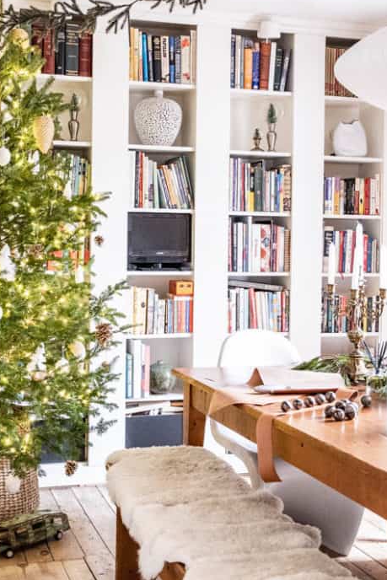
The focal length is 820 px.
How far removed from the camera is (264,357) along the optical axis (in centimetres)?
364

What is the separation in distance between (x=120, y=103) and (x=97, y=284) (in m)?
0.99

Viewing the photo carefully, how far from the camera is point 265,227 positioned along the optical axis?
15.5 ft

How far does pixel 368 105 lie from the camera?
16.4 feet

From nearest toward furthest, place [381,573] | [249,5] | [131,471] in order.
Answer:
[131,471] < [381,573] < [249,5]

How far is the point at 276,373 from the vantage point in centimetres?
286

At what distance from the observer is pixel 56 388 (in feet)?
11.8

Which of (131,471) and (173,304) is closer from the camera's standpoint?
(131,471)

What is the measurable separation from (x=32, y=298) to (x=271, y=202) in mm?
1734

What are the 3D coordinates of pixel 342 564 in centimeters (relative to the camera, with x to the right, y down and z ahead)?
(60, 110, 335)

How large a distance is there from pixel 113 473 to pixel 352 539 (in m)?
1.27

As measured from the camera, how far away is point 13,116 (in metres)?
3.57

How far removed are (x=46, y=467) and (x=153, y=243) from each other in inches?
52.6

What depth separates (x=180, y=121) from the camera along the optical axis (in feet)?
15.0

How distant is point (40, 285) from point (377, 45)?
1.86 meters

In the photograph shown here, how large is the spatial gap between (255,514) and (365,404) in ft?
1.63

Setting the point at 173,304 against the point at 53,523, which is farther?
the point at 173,304

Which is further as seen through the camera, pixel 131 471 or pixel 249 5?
pixel 249 5

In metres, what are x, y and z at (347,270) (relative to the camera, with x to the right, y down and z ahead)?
(0.91, -0.12, 4.88)

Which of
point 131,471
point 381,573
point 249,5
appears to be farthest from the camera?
point 249,5

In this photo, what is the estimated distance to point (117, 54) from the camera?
14.4ft

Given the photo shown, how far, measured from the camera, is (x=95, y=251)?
4412 mm

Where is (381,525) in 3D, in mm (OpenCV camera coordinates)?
(864, 1082, 3833)
